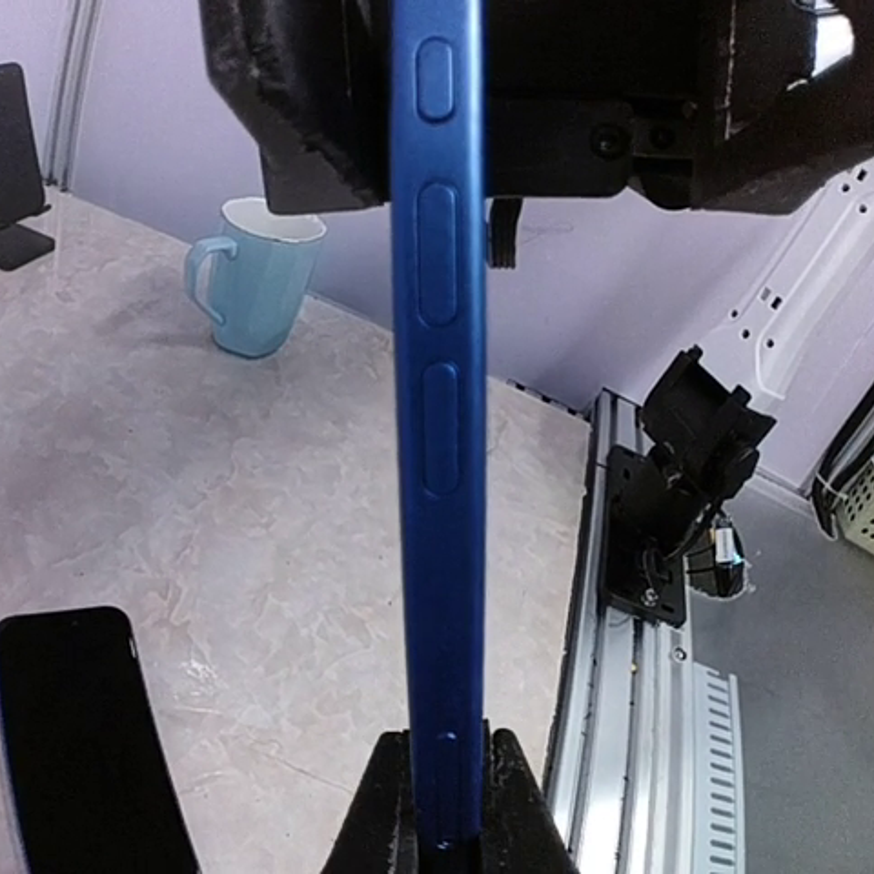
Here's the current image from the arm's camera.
What distance lies between the phone at (97, 809) and the tips of the gripper in m? 0.207
